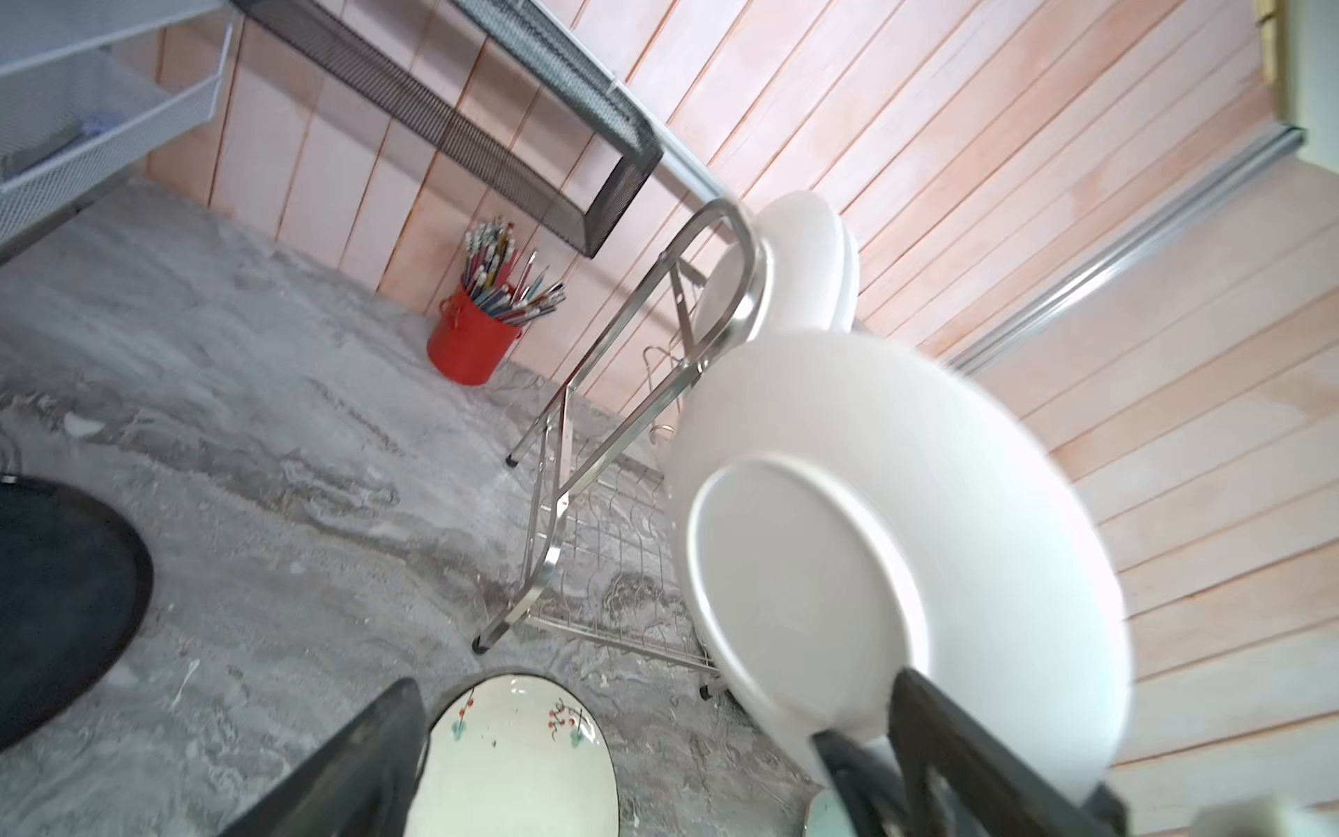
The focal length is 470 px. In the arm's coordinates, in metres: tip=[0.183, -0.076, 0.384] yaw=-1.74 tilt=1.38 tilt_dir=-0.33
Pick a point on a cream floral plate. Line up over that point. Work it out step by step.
Cream floral plate: pixel (518, 771)
Where the gripper would land: below the picture
Error right in the picture ≈ 0.146 m
Error up in the picture ≈ 0.096 m
Picture right, in the arm's axes = (cos(yaw), sin(yaw)) = (cos(-1.74), sin(-1.74)) = (-0.168, -0.986)
Picture up, in the arm's axes = (-sin(yaw), cos(yaw)) = (0.986, -0.168)
Move = error right * picture right + error up * picture up = 0.146 * (-0.168, -0.986) + 0.096 * (0.986, -0.168) = (0.070, -0.160) m
New position = tip + move = (0.183, -0.076) + (0.070, -0.160) = (0.253, -0.236) m
Distance to move = sqrt(0.070^2 + (-0.160)^2) = 0.175 m
Lined up to begin with (within 0.02 m)? 0.175 >= 0.02, so no
